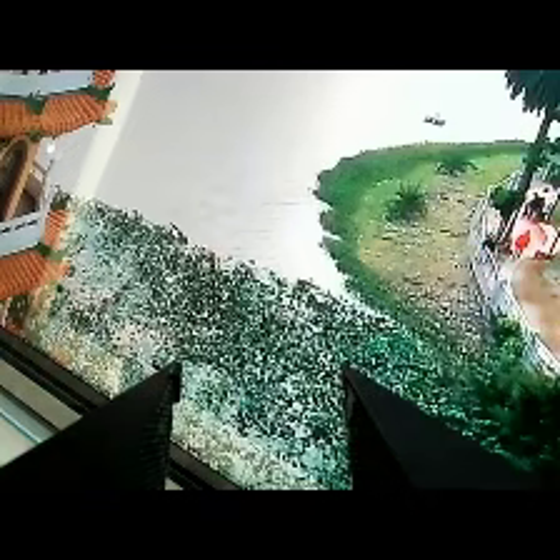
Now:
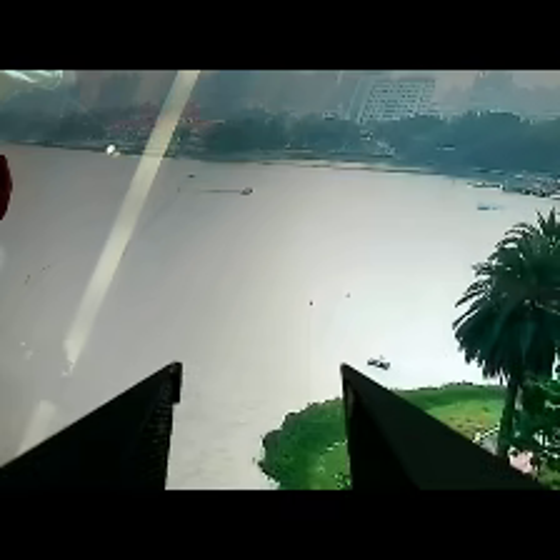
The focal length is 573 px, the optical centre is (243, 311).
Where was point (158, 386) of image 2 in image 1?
on the gripper
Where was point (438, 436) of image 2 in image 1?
on the gripper
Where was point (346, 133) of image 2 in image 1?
out of view
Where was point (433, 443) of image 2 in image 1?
on the gripper
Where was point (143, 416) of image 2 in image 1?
on the gripper
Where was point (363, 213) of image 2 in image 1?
out of view
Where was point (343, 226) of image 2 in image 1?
out of view
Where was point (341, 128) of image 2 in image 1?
out of view
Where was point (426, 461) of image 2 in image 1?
on the gripper
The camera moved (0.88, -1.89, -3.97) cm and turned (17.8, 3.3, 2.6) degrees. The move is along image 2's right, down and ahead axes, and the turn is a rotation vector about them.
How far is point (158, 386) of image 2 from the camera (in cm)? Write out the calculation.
In image 1: it moves with the camera, so can't triangulate
Depth by eye ≈ 14.6 cm
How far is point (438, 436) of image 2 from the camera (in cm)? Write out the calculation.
In image 1: it moves with the camera, so can't triangulate
Depth by eye ≈ 11.8 cm
